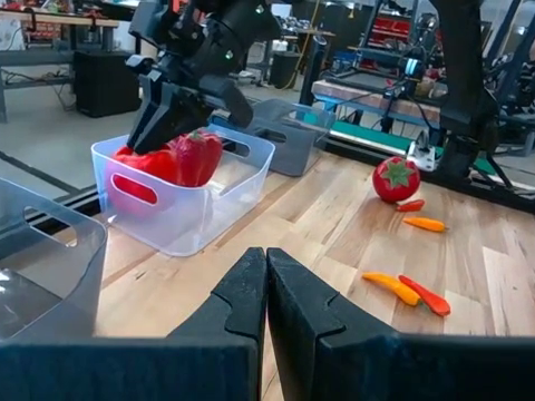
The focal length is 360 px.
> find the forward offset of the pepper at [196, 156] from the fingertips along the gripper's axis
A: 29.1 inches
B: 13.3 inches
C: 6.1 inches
B
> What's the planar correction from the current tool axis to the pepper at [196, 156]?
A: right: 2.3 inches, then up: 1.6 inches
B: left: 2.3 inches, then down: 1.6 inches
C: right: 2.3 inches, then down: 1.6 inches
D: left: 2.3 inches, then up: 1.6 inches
B
